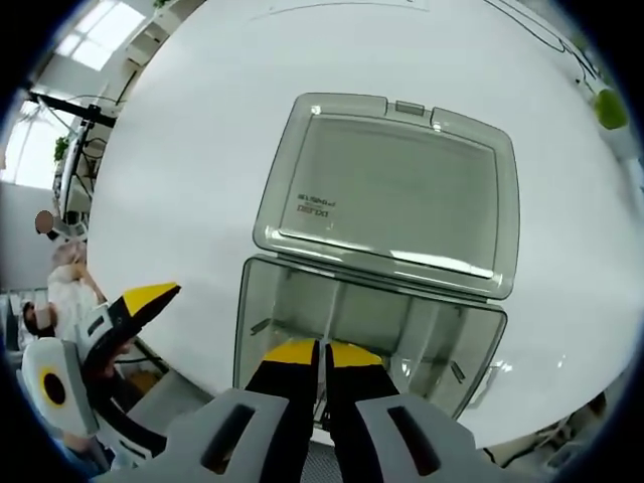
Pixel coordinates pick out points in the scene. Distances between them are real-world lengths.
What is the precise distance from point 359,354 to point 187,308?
0.616 ft

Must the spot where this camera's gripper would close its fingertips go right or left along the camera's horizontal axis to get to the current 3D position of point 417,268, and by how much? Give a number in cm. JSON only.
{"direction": "right", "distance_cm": 4.8}

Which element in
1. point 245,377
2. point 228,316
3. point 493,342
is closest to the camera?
point 493,342

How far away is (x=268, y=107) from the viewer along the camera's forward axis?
16.8 centimetres

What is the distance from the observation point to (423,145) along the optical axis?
0.381 ft

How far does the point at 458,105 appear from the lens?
5.02 inches

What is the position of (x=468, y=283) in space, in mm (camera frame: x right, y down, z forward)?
(83, 21, 100)

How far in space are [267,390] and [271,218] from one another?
95 mm

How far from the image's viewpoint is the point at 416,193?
11.7 centimetres

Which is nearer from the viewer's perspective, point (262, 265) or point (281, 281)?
point (262, 265)

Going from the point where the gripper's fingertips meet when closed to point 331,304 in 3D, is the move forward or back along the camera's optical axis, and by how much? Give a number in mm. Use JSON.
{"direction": "forward", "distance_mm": 26}

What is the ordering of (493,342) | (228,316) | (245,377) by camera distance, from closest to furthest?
(493,342), (245,377), (228,316)

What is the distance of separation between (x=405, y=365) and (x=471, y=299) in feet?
0.258

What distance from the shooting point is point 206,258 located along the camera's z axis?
7.08 inches

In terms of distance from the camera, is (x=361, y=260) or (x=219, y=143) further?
(x=219, y=143)

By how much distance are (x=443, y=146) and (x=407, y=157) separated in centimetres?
2.9

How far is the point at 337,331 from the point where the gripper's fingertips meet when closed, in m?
0.025

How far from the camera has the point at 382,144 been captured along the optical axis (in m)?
0.122

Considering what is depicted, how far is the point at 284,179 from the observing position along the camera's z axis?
129mm

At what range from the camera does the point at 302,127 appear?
0.130 m

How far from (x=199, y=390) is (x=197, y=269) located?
16.4 centimetres

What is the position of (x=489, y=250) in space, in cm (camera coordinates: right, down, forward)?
(10.2, 0.2, 10.1)

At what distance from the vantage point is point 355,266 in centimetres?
11.3

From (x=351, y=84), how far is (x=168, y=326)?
33.0cm

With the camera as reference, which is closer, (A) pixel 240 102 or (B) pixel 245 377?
(B) pixel 245 377

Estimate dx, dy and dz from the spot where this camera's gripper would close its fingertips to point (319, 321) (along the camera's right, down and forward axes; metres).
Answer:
(-0.007, -0.005, 0.028)

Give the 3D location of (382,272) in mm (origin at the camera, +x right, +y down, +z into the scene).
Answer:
(32, 14, 109)
